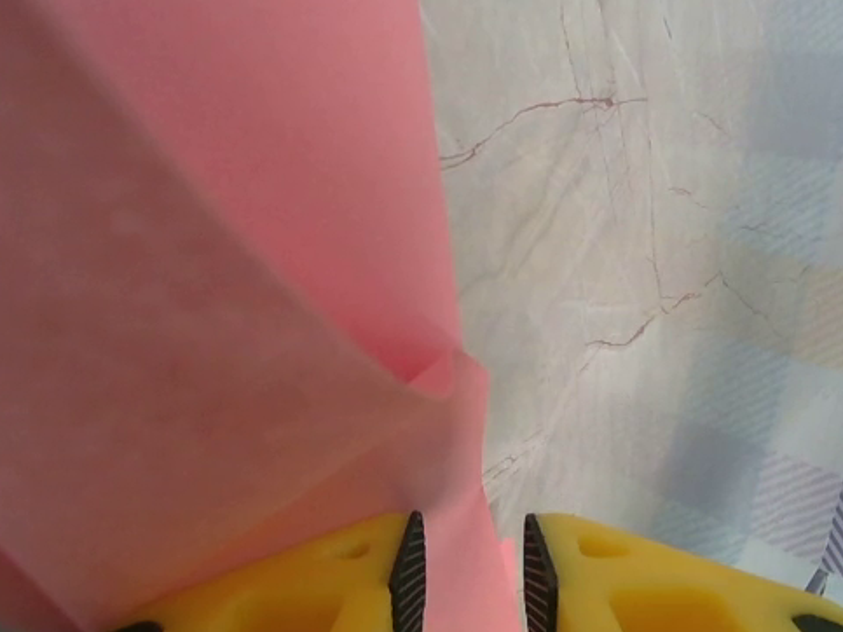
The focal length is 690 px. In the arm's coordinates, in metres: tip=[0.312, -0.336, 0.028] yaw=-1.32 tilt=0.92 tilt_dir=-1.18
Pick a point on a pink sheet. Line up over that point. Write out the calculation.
Pink sheet: pixel (191, 364)
Spot straight below the gripper: (428, 525)
Error right in the image ≈ -0.029 m
Error up in the image ≈ 0.035 m
Image right, in the arm's axes = (cos(yaw), sin(yaw)) = (cos(-1.32), sin(-1.32)) = (0.248, -0.969)
Image up, in the arm's axes = (-sin(yaw), cos(yaw)) = (0.969, 0.248)
Move = error right × image right + error up × image up = -0.029 × (0.248, -0.969) + 0.035 × (0.969, 0.248) = (0.027, 0.037) m
Target = tip + move = (0.312, -0.336) + (0.027, 0.037) = (0.339, -0.299) m
Length of the move = √(0.027² + 0.037²) = 0.046 m
Lined up before moving (within 0.02 m)? 0.046 ≥ 0.02, so no
